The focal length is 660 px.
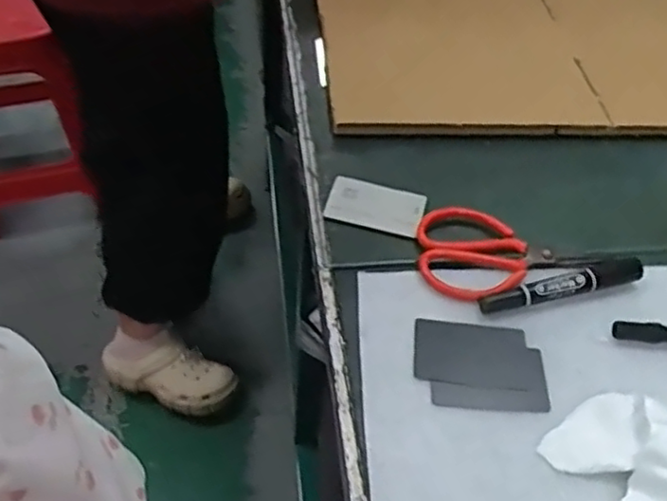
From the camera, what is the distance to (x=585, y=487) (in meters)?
0.424

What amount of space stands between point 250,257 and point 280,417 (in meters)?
0.414

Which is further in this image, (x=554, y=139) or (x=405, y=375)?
(x=554, y=139)

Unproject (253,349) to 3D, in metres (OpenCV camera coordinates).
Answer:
(-0.161, 0.200, 1.352)

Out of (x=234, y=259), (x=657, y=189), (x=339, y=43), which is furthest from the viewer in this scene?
(x=234, y=259)

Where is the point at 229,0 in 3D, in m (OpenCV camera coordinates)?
(-0.301, -0.727, 1.955)

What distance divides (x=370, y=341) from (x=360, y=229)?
0.109 metres

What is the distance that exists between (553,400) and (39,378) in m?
0.353

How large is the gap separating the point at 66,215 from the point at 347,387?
3.627 feet

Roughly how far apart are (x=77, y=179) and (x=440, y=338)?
1069 millimetres

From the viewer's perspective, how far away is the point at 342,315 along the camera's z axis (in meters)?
0.513

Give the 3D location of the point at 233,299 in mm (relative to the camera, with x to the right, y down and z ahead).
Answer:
(-224, 110, 1512)

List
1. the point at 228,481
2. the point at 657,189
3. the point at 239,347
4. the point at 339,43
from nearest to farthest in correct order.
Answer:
the point at 657,189 → the point at 339,43 → the point at 228,481 → the point at 239,347

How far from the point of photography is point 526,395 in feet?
1.539

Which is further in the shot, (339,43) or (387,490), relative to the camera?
(339,43)

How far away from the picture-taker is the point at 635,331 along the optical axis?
50.3 centimetres

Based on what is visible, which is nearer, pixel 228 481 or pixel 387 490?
pixel 387 490

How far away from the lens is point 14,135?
5.278 feet

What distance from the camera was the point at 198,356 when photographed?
1.219 m

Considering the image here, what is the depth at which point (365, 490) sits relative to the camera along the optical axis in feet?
1.386

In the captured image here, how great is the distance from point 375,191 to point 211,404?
73.2cm

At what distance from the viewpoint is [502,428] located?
1.478ft

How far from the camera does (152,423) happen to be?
45.89 inches
